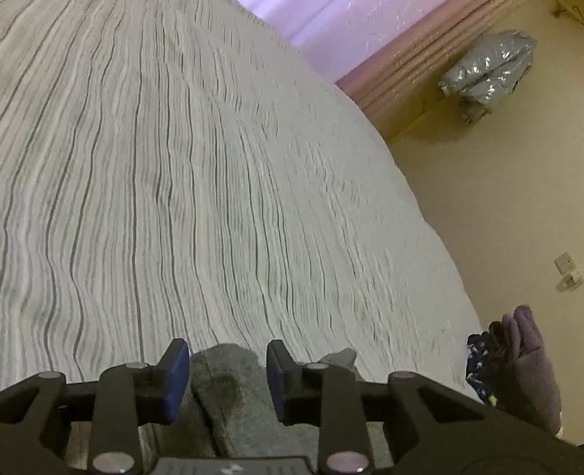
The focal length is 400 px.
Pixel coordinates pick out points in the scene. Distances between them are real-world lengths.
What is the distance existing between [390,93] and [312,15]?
58.9 centimetres

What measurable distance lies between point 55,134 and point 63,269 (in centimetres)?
9.2

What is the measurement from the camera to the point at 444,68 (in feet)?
6.245

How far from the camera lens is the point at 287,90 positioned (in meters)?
0.715

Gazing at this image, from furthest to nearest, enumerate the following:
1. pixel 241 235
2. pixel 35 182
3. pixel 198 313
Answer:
pixel 241 235, pixel 198 313, pixel 35 182

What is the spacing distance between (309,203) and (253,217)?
14.5 cm

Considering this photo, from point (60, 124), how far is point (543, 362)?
2.952 feet

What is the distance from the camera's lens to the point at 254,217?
342mm

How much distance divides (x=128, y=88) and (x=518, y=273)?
6.497ft

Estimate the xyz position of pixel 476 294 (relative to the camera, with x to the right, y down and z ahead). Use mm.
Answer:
(943, 270, 1869)

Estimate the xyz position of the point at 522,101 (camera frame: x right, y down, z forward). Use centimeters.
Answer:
(130.7, -75.6, 188.6)

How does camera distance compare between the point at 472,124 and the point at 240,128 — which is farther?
the point at 472,124

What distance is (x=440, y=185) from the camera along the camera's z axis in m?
2.093

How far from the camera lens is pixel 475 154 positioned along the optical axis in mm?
2014

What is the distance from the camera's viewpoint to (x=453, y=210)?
2029 mm

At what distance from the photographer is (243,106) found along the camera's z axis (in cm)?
47.9

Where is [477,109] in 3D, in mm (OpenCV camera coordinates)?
(1029, -694, 1949)

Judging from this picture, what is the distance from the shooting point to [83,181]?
0.200 meters

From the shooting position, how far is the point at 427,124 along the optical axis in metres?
2.194

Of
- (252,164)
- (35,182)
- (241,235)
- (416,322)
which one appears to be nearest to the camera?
(35,182)

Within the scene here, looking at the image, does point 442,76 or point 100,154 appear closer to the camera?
point 100,154

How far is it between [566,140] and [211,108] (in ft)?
6.838

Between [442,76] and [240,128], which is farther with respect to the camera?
[442,76]
